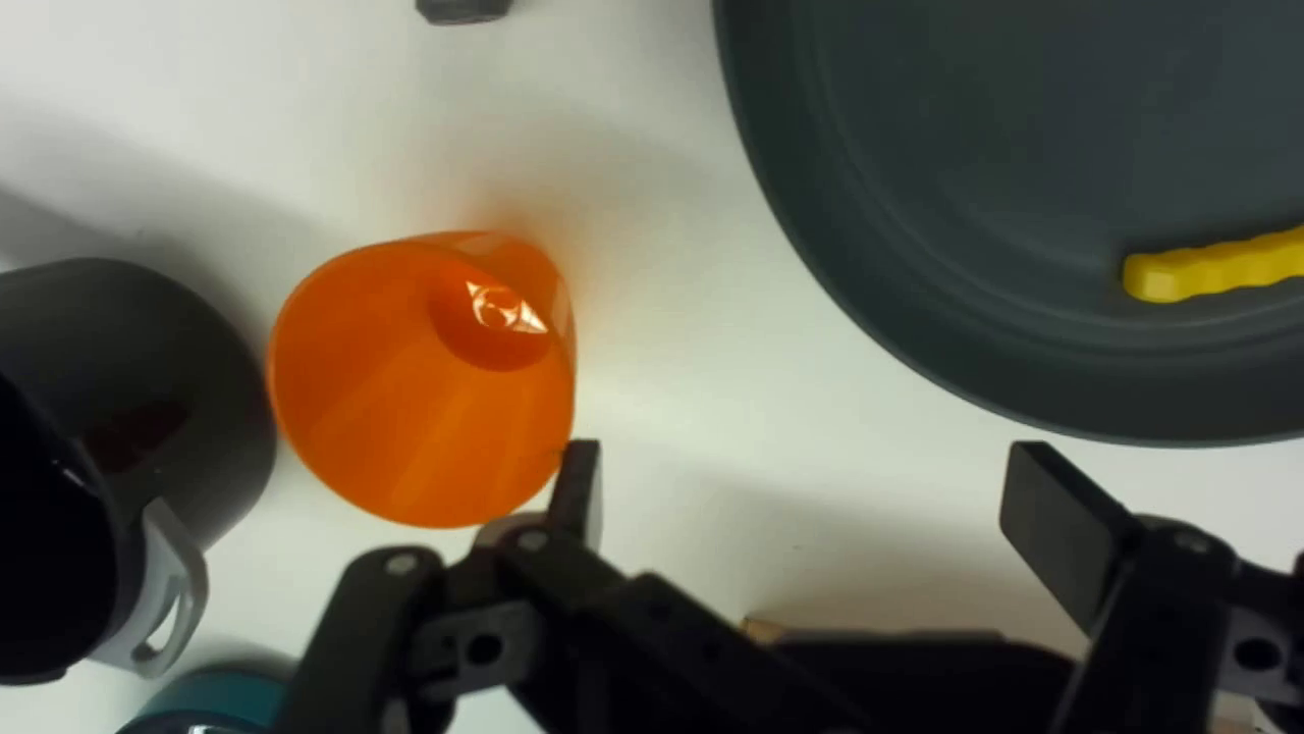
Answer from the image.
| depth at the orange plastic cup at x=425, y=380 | 23.8 centimetres |
